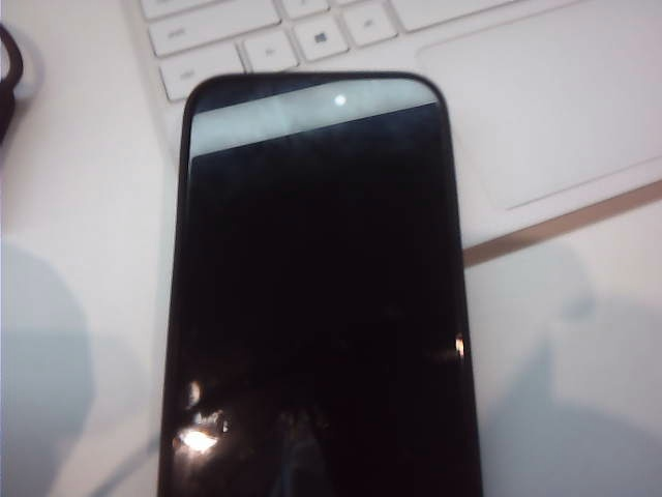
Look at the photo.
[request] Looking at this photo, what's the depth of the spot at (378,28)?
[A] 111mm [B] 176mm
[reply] B
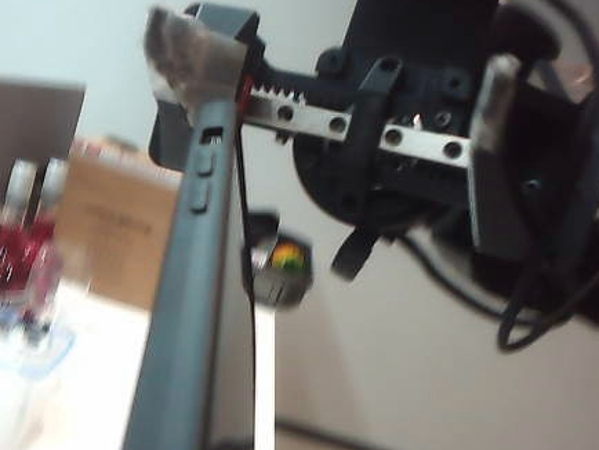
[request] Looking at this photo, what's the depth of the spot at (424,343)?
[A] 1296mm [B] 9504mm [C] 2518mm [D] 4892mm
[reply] C
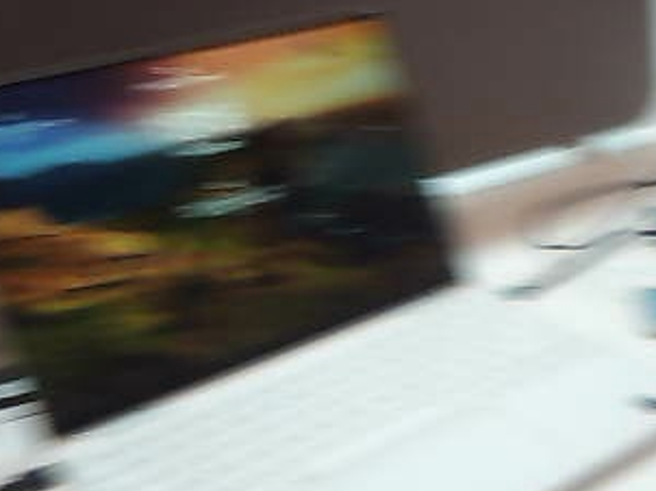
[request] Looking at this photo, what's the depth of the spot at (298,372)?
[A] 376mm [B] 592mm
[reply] B
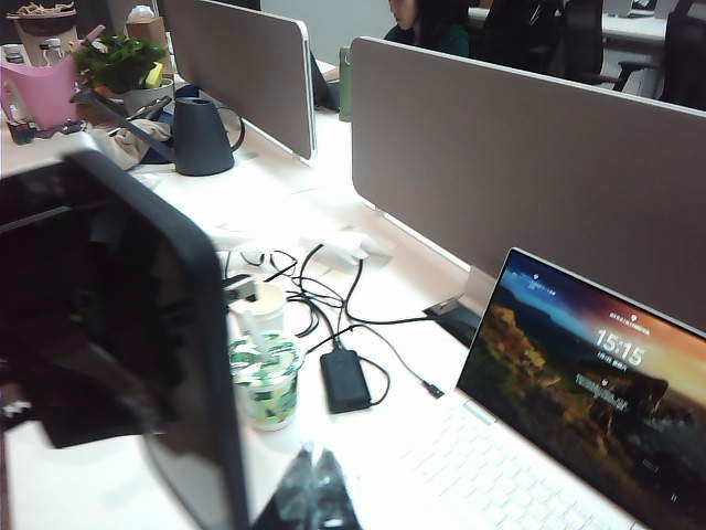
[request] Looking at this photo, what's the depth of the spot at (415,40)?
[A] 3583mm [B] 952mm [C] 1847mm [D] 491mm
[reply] C
